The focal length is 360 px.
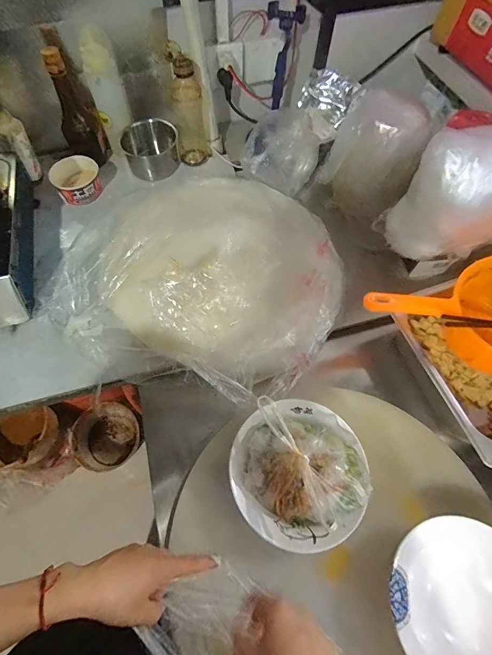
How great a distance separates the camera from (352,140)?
0.65 meters

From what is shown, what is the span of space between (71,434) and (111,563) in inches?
33.45

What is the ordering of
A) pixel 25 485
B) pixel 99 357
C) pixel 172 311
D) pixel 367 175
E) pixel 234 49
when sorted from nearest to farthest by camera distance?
pixel 172 311
pixel 99 357
pixel 367 175
pixel 234 49
pixel 25 485

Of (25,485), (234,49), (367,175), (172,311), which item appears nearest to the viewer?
(172,311)

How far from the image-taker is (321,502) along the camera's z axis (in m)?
0.49

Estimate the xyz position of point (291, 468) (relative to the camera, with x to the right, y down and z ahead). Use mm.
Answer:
(57, 179, 480)

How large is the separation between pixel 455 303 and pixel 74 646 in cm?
65.7

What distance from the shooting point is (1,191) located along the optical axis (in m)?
0.65

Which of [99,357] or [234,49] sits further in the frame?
[234,49]

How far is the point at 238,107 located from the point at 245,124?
4.4 centimetres

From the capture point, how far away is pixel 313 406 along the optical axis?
0.56 meters

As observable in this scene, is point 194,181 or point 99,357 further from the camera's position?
point 194,181

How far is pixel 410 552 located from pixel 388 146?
621 mm

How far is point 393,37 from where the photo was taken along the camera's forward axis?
0.69 metres

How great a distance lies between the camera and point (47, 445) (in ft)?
3.74

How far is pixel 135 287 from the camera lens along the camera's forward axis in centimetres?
61.4

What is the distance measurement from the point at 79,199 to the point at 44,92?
0.29 meters

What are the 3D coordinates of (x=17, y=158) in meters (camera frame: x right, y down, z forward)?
(-0.475, -0.352, 0.700)

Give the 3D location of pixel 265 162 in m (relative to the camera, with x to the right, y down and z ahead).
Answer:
(0.038, -0.325, 0.682)

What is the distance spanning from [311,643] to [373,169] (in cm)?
68.1

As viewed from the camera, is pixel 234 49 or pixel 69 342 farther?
pixel 234 49

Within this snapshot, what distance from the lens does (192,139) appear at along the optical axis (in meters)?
0.81

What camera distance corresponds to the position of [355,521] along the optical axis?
500mm
